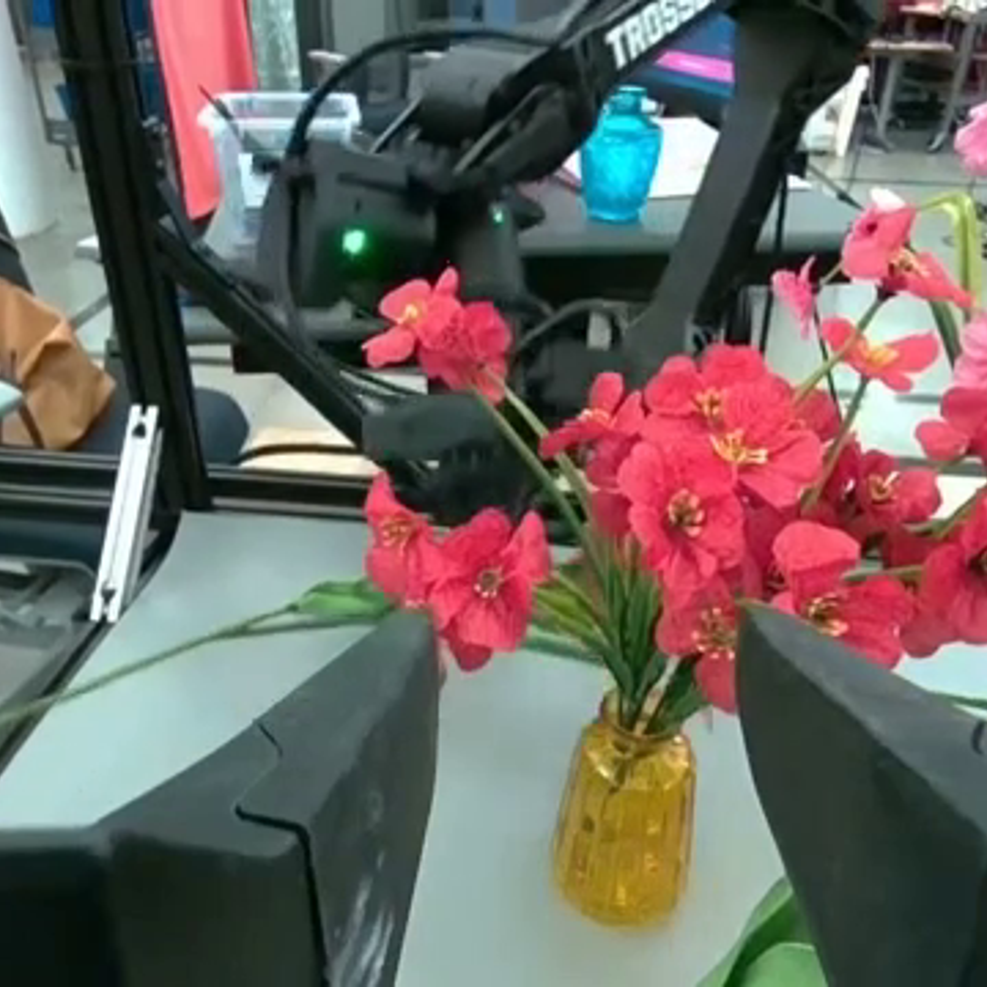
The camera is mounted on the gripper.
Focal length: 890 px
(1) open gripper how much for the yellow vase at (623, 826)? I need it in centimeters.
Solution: It measures about 6.0 cm.
